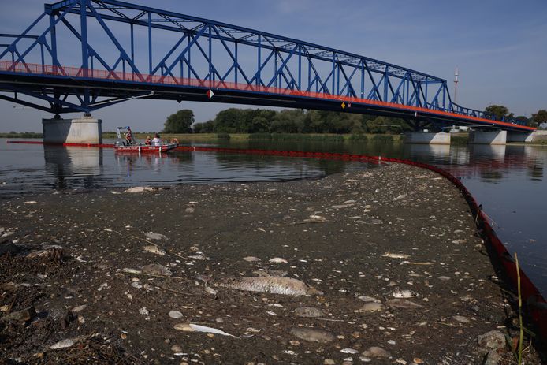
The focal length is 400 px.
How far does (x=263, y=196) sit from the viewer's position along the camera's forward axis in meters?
14.7

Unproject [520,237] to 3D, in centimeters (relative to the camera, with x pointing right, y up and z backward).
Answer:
(615, -137, -989)

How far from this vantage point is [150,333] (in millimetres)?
4496

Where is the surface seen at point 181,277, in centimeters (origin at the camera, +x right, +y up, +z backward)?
(-144, -148, -623)

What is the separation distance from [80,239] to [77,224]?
149cm

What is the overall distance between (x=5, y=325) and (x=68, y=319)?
1.99 ft

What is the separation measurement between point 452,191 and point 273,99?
2487 inches

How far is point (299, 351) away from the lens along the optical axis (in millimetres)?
4258

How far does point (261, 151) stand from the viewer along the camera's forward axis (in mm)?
50438

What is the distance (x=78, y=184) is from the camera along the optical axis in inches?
747

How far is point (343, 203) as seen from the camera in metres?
13.0

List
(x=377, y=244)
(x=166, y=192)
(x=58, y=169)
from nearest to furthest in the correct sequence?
(x=377, y=244), (x=166, y=192), (x=58, y=169)

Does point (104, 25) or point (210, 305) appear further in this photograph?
point (104, 25)

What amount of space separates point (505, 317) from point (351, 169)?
24.6 meters

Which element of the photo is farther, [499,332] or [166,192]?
[166,192]

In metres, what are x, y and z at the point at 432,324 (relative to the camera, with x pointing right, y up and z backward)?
(1.97, -1.76, -4.93)

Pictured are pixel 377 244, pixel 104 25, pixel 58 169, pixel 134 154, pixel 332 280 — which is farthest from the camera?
pixel 104 25

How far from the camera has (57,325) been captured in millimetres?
4480

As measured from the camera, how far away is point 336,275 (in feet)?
21.6

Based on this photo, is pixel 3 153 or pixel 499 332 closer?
pixel 499 332

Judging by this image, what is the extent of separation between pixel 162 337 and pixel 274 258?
10.5ft

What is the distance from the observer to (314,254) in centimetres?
765

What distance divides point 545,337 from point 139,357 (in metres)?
4.29
